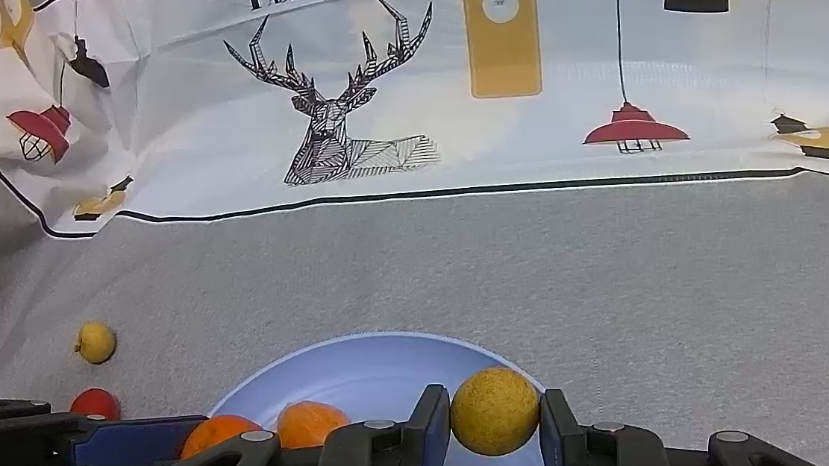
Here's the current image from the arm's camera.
If the photo were rotated 180 degrees, would the red fruit at pixel (92, 401) be to the left or right of the small yellow-brown fruit at pixel (494, 408)?
1) left
2) right
-> 2
If a grayscale depth render shows close things white and distant things black, which would be blacker, the small yellow-brown fruit at pixel (494, 408) or the orange fruit at pixel (304, 424)?
1) the small yellow-brown fruit
2) the orange fruit
-> 2
To slide the red fruit at pixel (92, 401) until it touches the small yellow-brown fruit at pixel (494, 408), which way, left or right, must the red fruit at pixel (92, 401) be pushed as seen in the image?
1) right
2) left
-> 1
